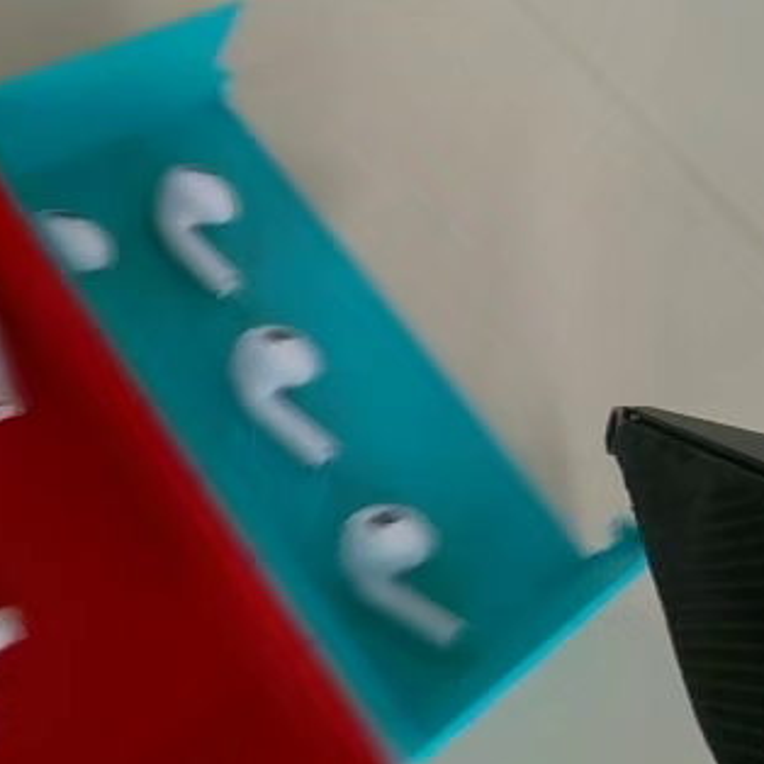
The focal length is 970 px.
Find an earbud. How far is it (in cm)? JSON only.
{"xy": [273, 361], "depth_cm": 22.6}
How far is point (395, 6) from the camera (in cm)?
31.1
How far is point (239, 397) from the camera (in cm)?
22.8
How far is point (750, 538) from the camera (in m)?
0.077
